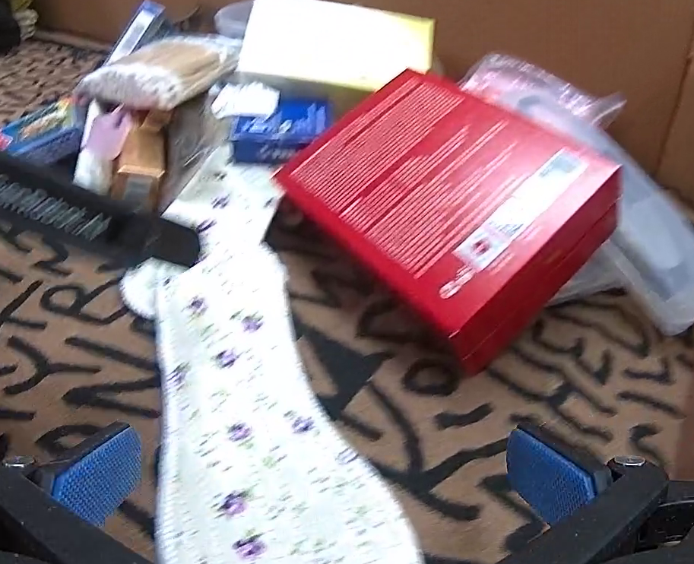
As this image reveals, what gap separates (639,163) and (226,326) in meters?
0.317

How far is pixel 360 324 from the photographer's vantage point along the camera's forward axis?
25.4 centimetres

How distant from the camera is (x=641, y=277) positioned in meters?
0.244

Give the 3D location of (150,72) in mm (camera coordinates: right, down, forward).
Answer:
(-120, -130, 320)

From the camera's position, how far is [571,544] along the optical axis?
6.6 cm

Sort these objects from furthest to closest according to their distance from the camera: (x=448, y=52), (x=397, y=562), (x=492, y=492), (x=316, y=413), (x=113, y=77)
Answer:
(x=448, y=52) → (x=113, y=77) → (x=316, y=413) → (x=492, y=492) → (x=397, y=562)

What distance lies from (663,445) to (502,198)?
12.3 centimetres

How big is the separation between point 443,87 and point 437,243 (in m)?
0.100

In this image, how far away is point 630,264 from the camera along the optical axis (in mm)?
245

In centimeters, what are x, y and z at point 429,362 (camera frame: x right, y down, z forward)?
(3.4, 3.4, 23.5)

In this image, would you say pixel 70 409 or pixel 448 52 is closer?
pixel 70 409

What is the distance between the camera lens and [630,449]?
0.651 feet

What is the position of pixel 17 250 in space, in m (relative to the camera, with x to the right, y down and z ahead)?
(-0.182, -0.018, 0.277)

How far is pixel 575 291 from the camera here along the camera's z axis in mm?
267

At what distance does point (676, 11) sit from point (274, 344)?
0.331 metres

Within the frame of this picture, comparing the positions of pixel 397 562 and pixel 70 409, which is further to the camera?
pixel 70 409

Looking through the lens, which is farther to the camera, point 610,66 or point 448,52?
point 448,52

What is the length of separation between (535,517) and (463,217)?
0.393 ft

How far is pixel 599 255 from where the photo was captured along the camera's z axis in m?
0.248

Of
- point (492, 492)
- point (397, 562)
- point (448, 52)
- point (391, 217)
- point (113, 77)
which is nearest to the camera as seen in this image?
point (397, 562)

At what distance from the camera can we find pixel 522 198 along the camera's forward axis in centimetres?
22.1

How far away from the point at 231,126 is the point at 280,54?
65mm

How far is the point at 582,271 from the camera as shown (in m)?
0.271
